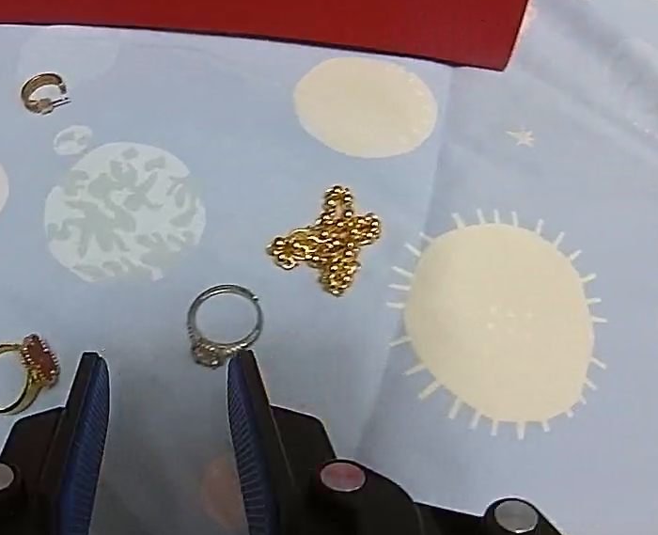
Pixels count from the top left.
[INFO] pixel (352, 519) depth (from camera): 8 cm
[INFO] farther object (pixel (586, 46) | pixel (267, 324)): Pixel (586, 46)
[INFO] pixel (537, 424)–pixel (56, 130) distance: 18 cm
